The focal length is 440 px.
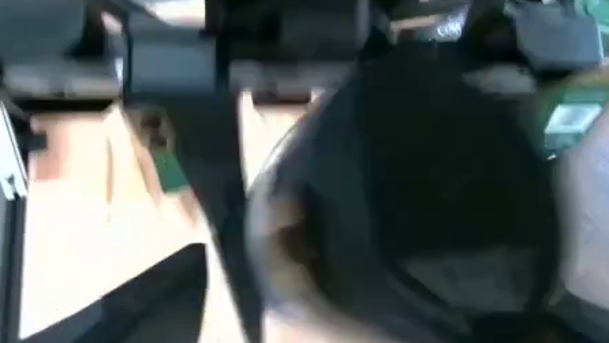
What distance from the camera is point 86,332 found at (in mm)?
60

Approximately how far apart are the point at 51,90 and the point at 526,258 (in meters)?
0.12

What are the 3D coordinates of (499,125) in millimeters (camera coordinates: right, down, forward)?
(34, -8, 79)

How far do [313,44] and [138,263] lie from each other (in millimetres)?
326

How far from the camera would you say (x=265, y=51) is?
0.424 feet

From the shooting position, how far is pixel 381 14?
13.3cm

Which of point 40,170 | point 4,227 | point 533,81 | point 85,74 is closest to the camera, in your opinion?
point 85,74

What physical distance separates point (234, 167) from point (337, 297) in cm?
5.7

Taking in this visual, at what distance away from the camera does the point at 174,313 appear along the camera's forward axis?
0.08 m

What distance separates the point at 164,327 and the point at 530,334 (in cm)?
6.2

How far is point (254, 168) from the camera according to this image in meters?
0.46

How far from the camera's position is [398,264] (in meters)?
0.07

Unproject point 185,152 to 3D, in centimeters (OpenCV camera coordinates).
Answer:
(-3.3, -0.5, 12.1)

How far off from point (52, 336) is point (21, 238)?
0.41 m

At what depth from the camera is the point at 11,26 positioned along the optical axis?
104 millimetres

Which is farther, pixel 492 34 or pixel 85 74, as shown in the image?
pixel 492 34

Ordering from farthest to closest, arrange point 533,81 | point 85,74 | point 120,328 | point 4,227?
point 4,227 → point 533,81 → point 85,74 → point 120,328

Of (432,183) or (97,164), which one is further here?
(97,164)

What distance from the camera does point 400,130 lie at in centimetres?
7.8

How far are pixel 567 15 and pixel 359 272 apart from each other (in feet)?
0.38

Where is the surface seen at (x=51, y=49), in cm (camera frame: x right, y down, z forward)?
(-6.2, -3.0, 10.5)

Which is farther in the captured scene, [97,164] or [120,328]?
[97,164]

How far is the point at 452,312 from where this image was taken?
0.242 feet
